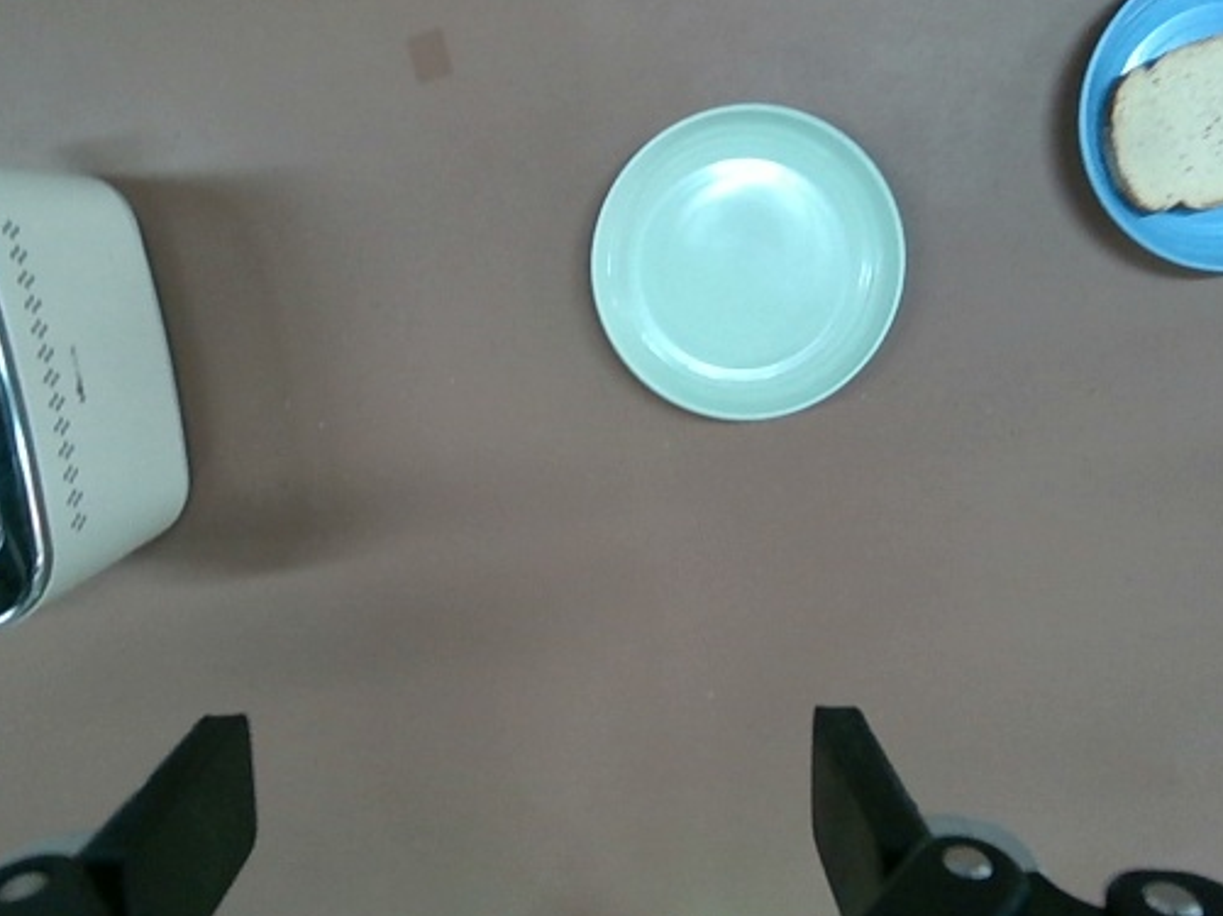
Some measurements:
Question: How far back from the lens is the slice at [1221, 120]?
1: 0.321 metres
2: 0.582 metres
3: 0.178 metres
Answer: 2

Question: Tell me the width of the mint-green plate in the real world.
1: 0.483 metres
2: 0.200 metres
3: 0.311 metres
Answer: 2

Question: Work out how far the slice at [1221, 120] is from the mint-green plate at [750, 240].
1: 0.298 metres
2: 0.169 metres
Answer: 1

